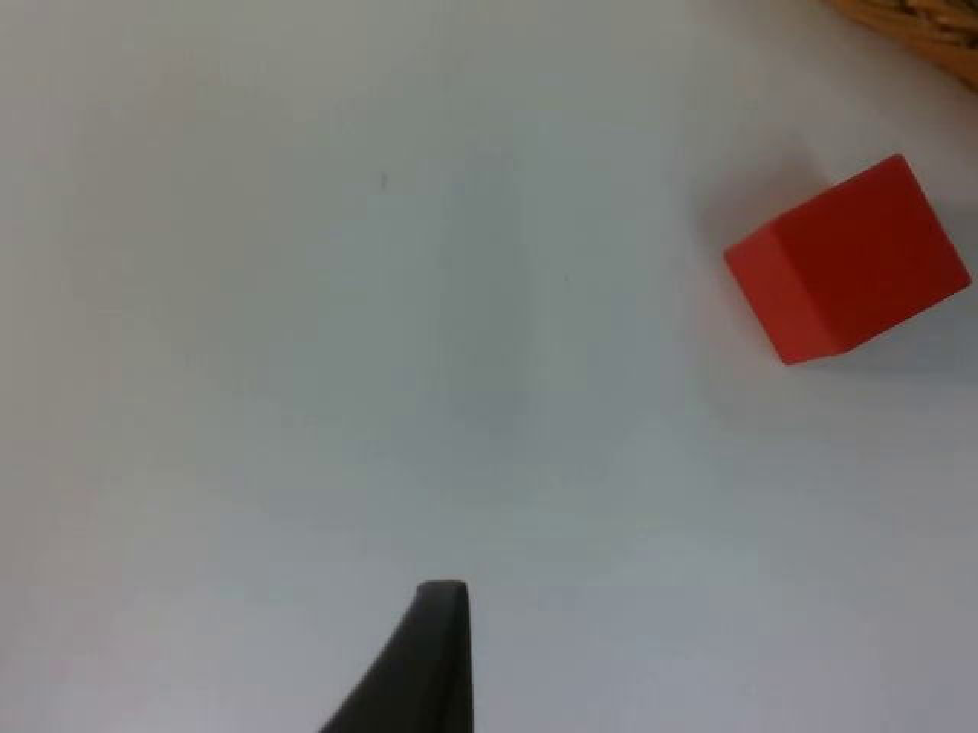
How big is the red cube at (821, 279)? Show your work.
Actual span: about 6.6 cm
Edges: (755, 315), (936, 217)
Apparent span = sqrt((936 - 755)^2 + (315 - 217)^2) = 206 px
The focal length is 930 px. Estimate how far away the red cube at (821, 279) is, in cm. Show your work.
Depth = focal length * actual span / apparent span = 930 * 6.6 / 206 = 29.8 cm
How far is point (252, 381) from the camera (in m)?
0.332
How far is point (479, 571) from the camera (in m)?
0.330
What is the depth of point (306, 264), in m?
0.337
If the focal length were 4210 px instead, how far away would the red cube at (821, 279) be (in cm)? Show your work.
Depth = focal length * actual span / apparent span = 4210 * 6.6 / 206 = 134.9 cm
